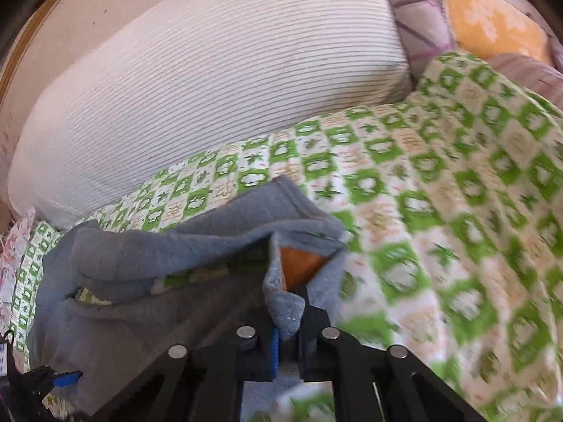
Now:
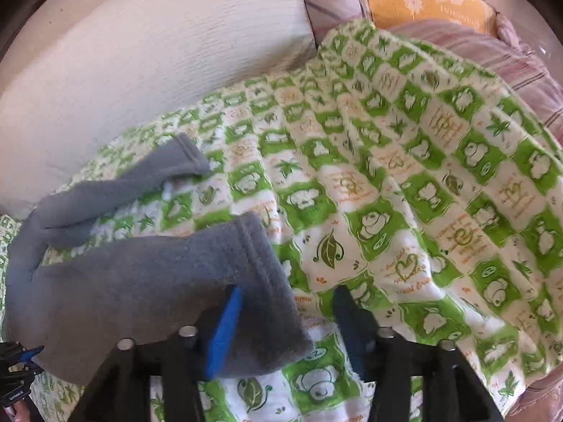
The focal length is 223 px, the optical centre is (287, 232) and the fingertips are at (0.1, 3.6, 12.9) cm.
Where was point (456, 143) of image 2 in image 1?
out of view
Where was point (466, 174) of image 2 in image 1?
out of view
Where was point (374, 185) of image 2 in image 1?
[525, 285]
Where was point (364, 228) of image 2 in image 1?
[516, 338]
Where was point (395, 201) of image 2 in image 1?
[543, 310]
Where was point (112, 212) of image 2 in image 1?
[185, 273]
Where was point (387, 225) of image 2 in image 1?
[534, 336]
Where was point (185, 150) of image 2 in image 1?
[296, 205]
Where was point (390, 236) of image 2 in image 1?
[536, 351]
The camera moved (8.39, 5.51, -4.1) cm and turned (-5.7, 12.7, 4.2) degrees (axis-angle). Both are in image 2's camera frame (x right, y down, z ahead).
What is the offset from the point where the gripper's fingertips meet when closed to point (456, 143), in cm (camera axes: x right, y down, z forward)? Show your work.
In image 1: out of view, so can't triangulate
Depth by eye ≈ 14.7 cm
Right of the camera ≈ 15.4 cm
Down from the camera ≈ -8.0 cm
From the fingertips = (right, down, depth) − fingertips = (15.4, -8.0, 14.7) − (0.1, 3.6, 12.9) = (15.3, -11.6, 1.8) cm
Between the fingers? no
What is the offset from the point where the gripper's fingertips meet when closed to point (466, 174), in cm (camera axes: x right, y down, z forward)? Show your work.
In image 1: out of view, so can't triangulate
Depth by eye ≈ 14.5 cm
Right of the camera ≈ 15.9 cm
Down from the camera ≈ -5.1 cm
From the fingertips = (right, down, depth) − fingertips = (15.9, -5.1, 14.5) − (0.1, 3.6, 12.9) = (15.8, -8.7, 1.6) cm
Between the fingers? no
